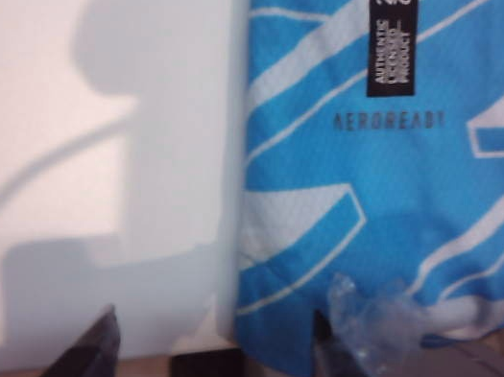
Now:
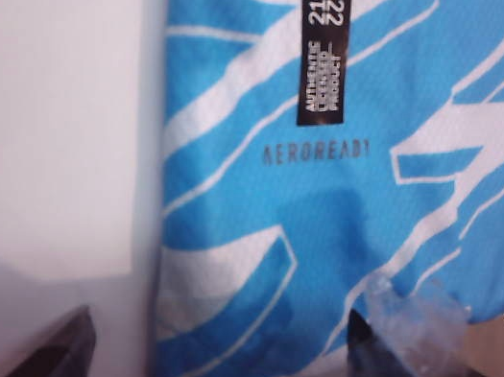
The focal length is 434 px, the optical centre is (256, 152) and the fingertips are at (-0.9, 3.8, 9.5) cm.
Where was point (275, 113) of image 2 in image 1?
[345, 84]
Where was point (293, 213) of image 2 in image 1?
[363, 175]
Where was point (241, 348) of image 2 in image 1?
[309, 282]
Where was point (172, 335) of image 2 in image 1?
[250, 264]
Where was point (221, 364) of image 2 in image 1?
[291, 293]
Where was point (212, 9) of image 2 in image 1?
out of view
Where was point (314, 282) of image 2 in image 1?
[384, 241]
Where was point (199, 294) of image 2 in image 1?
[274, 232]
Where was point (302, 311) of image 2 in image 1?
[370, 264]
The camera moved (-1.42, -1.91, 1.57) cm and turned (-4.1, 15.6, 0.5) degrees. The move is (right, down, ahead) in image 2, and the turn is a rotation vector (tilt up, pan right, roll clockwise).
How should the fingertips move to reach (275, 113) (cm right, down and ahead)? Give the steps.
Match in image 1: (345, 84)
Lens distortion: small
Corrected for the turn = (345, 84) rotated by (4.1, -15.6, -0.5) degrees = (225, 53)
Disparity in y = 53 - 113 = -60 px
Pixels from centre = 53 - 152 = -99 px
Depth = (focal length × move down - pixels from centre × move ahead) / disparity = (434 × (-1.91) - (-99) × 1.57) / (-60) = (-828.94 - (-155.43)) / (-60) = -673.51 / (-60) = 11.2 cm
Right of the camera = (x - centre x) × depth / focal length = (275 - 256) × 11.2 / 434 = 0.5 cm
Down from the camera = (y - centre y) × depth / focal length = (113 - 152) × 11.2 / 434 = -1.0 cm
From the fingertips = (right, down, depth) - fingertips = (0.5, -1.0, 11.2) - (-0.9, 3.8, 9.5) = (1.4, -4.8, 1.7) cm
Between the fingers? no
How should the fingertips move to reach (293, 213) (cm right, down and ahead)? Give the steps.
Match in image 1: (363, 175)
Lens distortion: small
Corrected for the turn = (363, 175) rotated by (4.1, -15.6, -0.5) degrees = (243, 143)
Disparity in y = 143 - 213 = -70 px
Pixels from centre = 143 - 152 = -9 px
Depth = (focal length × move down - pixels from centre × move ahead) / disparity = (434 × (-1.91) - (-9) × 1.57) / (-70) = (-828.94 - (-14.13)) / (-70) = -814.81 / (-70) = 11.6 cm
Right of the camera = (x - centre x) × depth / focal length = (293 - 256) × 11.6 / 434 = 1.0 cm
Down from the camera = (y - centre y) × depth / focal length = (213 - 152) × 11.6 / 434 = 1.6 cm
From the fingertips = (right, down, depth) - fingertips = (1.0, 1.6, 11.6) - (-0.9, 3.8, 9.5) = (1.9, -2.2, 2.1) cm
Between the fingers? no
